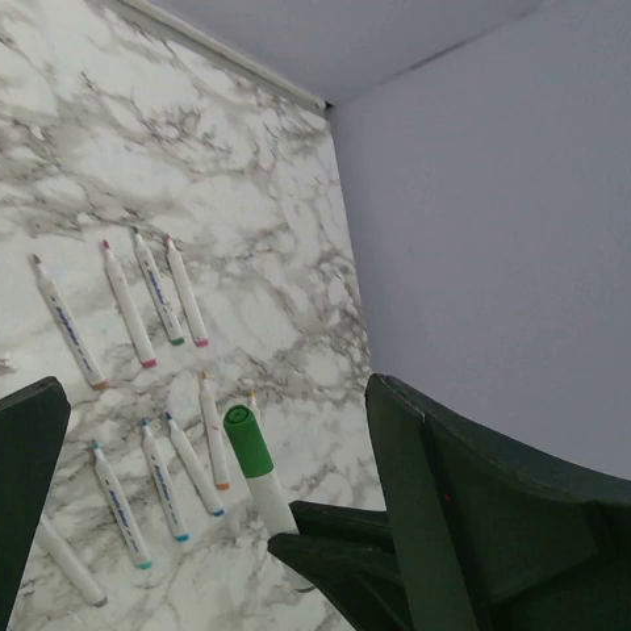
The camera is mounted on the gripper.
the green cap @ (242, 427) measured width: 1.2 cm.
